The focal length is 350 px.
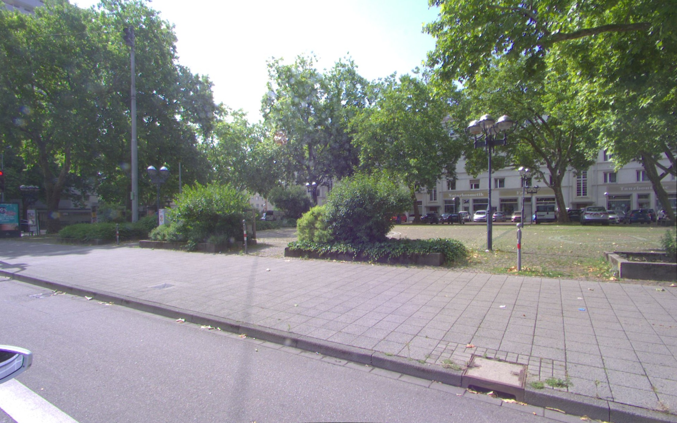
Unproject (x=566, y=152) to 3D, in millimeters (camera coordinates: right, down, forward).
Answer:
(26724, -7393, 40742)

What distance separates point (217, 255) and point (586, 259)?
34.7 feet

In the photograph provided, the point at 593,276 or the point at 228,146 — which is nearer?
the point at 593,276

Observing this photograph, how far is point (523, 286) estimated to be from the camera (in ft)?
20.6

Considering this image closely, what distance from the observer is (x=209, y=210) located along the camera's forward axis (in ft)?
42.4

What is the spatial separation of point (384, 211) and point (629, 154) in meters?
19.2

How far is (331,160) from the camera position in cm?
4485

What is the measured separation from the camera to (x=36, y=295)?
23.3ft

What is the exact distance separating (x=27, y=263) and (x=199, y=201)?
17.3 ft

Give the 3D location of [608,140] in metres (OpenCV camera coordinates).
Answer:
(14.53, -4.02, 18.70)

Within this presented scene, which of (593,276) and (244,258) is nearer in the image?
(593,276)

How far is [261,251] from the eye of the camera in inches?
482

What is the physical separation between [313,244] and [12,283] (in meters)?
7.31

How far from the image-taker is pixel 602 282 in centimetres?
640

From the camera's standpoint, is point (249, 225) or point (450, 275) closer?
point (450, 275)

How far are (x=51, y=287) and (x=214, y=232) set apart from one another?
578cm

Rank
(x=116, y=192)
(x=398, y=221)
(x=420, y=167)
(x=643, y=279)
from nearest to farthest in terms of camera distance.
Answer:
(x=643, y=279), (x=398, y=221), (x=420, y=167), (x=116, y=192)

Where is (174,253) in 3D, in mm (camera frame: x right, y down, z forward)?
(-5757, 1216, 12110)

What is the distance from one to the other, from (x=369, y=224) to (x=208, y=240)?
6.40 meters

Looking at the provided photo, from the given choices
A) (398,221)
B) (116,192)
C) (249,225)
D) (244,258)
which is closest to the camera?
(398,221)

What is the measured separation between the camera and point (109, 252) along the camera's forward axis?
42.3ft

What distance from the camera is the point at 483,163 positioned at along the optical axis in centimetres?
4029

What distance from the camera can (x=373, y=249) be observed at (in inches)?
358
